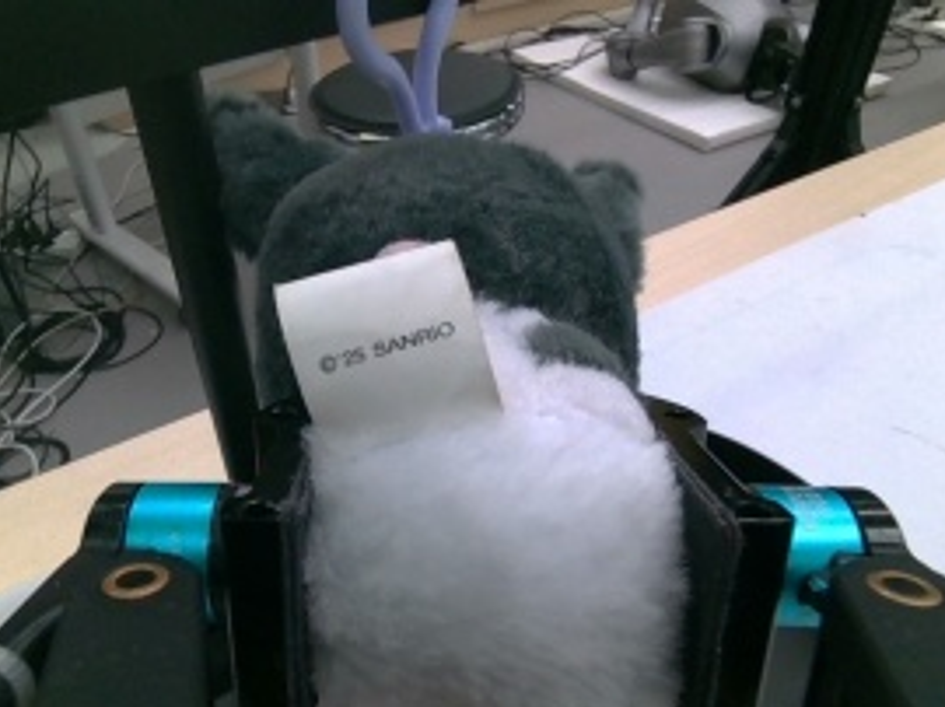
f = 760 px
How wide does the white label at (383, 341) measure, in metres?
0.021
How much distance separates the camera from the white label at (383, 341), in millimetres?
85
